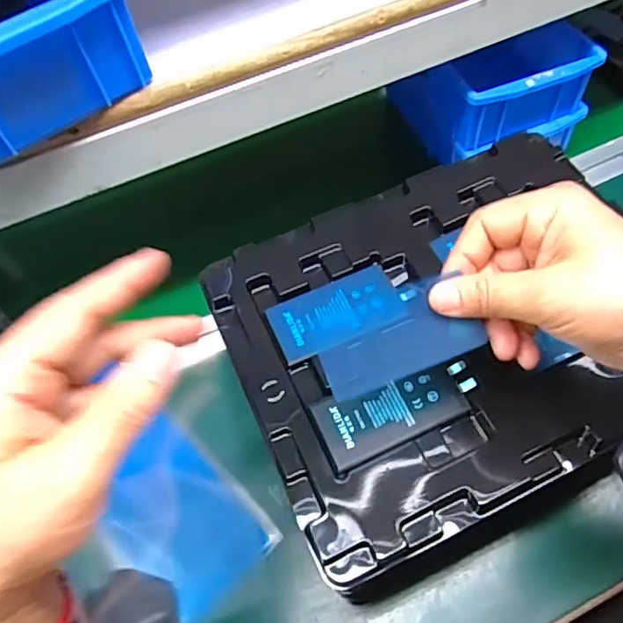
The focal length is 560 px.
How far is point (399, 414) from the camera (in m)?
0.32
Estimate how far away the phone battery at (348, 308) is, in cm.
36.2
